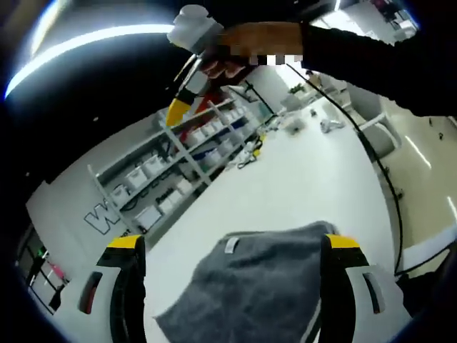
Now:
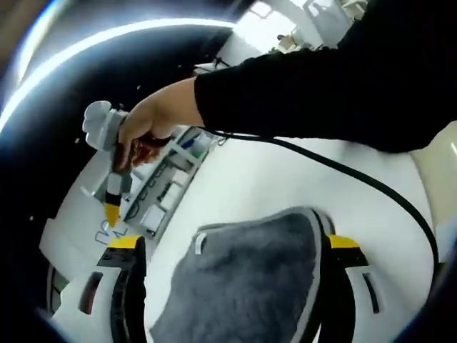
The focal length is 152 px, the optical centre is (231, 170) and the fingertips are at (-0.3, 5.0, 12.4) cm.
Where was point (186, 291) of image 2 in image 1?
[207, 284]
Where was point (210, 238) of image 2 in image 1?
[242, 241]
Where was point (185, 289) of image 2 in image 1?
[206, 282]
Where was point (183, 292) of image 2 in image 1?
[203, 285]
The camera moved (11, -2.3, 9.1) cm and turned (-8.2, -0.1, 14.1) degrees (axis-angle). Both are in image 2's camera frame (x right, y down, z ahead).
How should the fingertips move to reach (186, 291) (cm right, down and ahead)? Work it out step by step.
Match in image 1: (207, 284)
Lens distortion: too large to triangulate
Estimated depth ≈ 22.1 cm
Right of the camera ≈ -8.8 cm
Down from the camera ≈ 24.0 cm
From the fingertips = (right, down, depth) - fingertips = (-8.8, 24.0, 22.1) - (-0.3, 5.0, 12.4) = (-8.5, 19.0, 9.7) cm
Between the fingers? no
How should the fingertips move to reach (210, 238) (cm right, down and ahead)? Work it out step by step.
Match in image 1: (242, 241)
Lens distortion: too large to triangulate
Estimated depth ≈ 28.9 cm
Right of the camera ≈ -4.3 cm
Down from the camera ≈ 13.8 cm
From the fingertips = (right, down, depth) - fingertips = (-4.3, 13.8, 28.9) - (-0.3, 5.0, 12.4) = (-4.0, 8.8, 16.5) cm
Between the fingers? no
